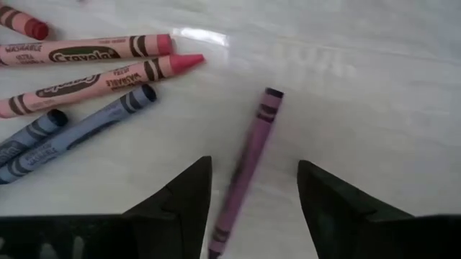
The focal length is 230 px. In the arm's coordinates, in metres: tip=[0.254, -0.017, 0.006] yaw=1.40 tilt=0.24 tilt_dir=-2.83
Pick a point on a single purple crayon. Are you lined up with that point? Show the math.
Single purple crayon: at (248, 162)
Where the gripper would land: (254, 170)
Error right in the picture ~ -0.003 m
Error up in the picture ~ 0.006 m
Picture right, in the arm's axes = (cos(yaw), sin(yaw)) = (cos(1.40), sin(1.40)) = (0.170, 0.985)
Picture up, in the arm's axes = (-sin(yaw), cos(yaw)) = (-0.985, 0.170)
Move = error right * picture right + error up * picture up = -0.003 * (0.170, 0.985) + 0.006 * (-0.985, 0.170) = (-0.006, -0.002) m
Goal = tip + move = (0.254, -0.017) + (-0.006, -0.002) = (0.248, -0.019) m
Length of the move = sqrt((-0.006)**2 + (-0.002)**2) = 0.006 m
Lined up (within 0.02 m)? 0.006 < 0.02, so yes
